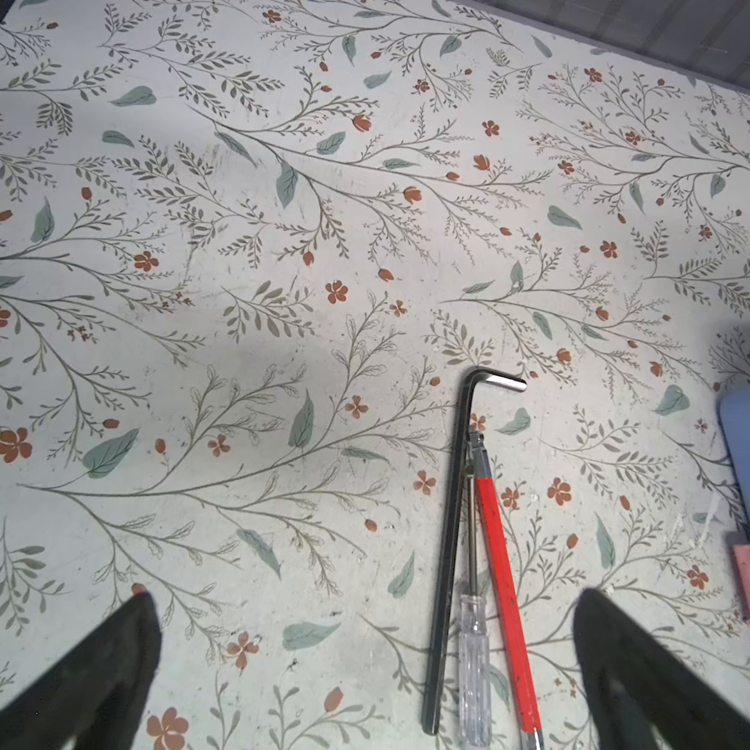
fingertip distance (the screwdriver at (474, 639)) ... 185 millimeters.
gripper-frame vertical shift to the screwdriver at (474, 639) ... Down 148 millimeters.
